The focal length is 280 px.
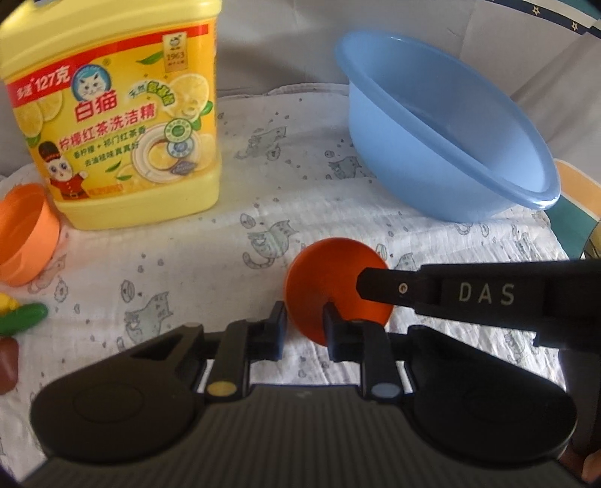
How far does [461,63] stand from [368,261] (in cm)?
33.2

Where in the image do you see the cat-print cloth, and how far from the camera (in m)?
(210,263), 0.188 m

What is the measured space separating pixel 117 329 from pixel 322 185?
0.203 meters

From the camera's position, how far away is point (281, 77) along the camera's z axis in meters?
0.277

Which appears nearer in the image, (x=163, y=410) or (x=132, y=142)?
(x=163, y=410)

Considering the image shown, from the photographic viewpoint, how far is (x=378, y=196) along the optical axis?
0.819 feet

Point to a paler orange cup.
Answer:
(25,233)

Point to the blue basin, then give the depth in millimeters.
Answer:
(443,150), 155 millimeters

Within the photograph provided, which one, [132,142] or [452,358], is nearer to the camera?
[452,358]

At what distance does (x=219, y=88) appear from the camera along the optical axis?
0.262 metres

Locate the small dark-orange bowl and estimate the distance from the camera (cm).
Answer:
(329, 284), 15.5 cm

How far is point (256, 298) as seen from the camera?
0.179 m

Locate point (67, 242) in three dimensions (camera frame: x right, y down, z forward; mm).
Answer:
(-200, 1, 174)

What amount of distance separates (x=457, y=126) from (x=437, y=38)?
0.132 meters

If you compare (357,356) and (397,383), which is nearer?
(397,383)

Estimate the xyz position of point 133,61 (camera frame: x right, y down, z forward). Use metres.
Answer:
(-0.087, -0.092, 0.101)

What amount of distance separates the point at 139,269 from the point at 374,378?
175mm

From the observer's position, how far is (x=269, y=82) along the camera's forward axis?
27.7cm

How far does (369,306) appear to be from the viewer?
0.154 meters

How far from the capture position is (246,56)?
0.814 ft

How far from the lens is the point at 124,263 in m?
0.175
